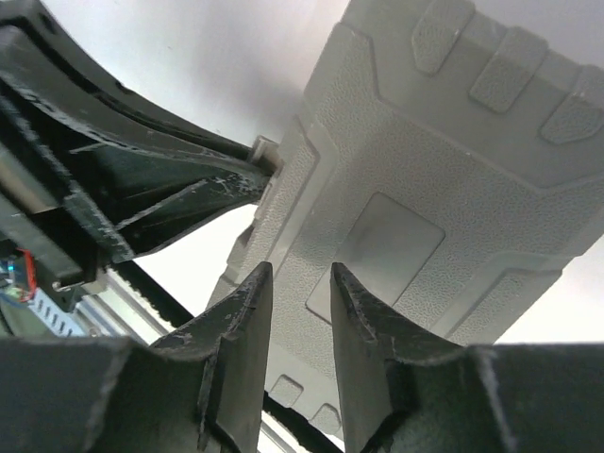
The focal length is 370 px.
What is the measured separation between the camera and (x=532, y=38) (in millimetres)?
119

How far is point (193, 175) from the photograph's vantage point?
0.16 meters

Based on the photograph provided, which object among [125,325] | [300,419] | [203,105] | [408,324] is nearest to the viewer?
[408,324]

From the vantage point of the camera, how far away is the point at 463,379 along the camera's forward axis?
3.3cm

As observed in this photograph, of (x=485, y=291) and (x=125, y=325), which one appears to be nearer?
(x=485, y=291)

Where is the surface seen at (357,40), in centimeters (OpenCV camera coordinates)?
(1.9, -6.9, 13.6)

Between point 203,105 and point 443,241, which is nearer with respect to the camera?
point 443,241

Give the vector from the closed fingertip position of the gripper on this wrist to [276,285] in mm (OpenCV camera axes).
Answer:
(-12, 12, 28)

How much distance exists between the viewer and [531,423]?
1.20 inches

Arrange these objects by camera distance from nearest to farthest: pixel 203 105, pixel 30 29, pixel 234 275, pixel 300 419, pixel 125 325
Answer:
pixel 30 29
pixel 234 275
pixel 203 105
pixel 300 419
pixel 125 325

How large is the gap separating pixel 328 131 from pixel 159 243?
95 mm

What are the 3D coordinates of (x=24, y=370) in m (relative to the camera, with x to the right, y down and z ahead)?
(-0.025, 0.013, 0.033)

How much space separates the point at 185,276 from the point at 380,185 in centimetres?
18.2

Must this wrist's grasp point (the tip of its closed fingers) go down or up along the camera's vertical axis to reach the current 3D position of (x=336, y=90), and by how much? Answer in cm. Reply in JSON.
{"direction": "up", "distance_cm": 7.0}

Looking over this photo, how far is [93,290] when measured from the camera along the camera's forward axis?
0.16 metres

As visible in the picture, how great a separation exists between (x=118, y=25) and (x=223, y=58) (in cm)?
8.4

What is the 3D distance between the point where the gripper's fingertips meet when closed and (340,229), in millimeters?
25

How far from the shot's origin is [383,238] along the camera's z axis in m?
0.15

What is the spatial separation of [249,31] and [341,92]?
0.09 m

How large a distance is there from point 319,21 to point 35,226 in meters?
0.16

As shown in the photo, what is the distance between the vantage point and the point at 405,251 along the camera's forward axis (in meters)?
0.15

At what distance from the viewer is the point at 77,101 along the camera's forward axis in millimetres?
122

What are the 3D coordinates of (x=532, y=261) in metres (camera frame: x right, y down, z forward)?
(0.084, 0.013, 0.135)

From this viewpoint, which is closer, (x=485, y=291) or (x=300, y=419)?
(x=485, y=291)

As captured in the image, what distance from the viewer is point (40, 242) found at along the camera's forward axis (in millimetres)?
137

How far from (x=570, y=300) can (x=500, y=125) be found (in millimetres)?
103

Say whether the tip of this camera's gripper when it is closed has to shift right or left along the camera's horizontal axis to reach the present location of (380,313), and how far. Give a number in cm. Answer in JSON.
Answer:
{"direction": "right", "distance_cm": 2.1}
